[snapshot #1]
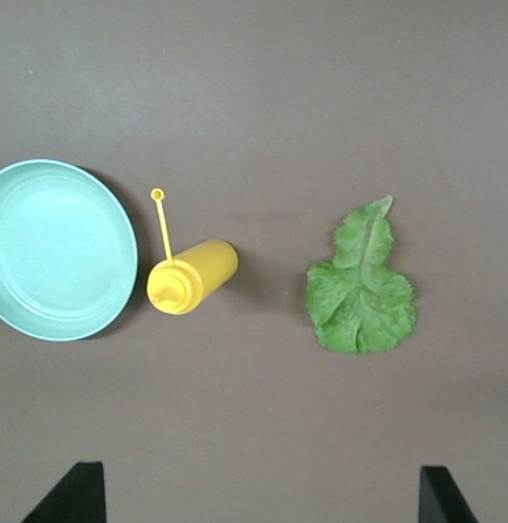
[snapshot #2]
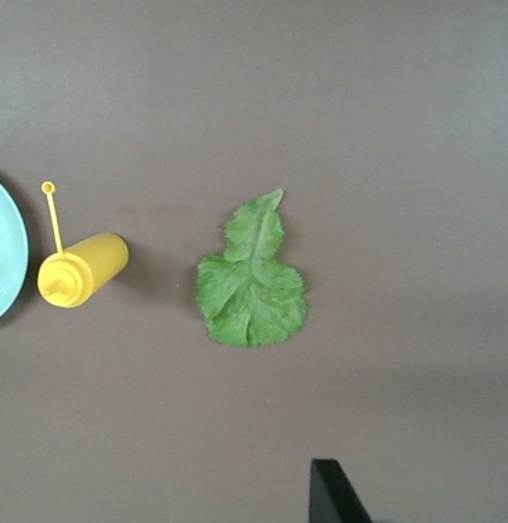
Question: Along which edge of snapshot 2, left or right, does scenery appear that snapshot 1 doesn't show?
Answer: right

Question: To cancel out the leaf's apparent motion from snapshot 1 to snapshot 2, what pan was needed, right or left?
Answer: left

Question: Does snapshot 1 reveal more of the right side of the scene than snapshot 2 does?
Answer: no

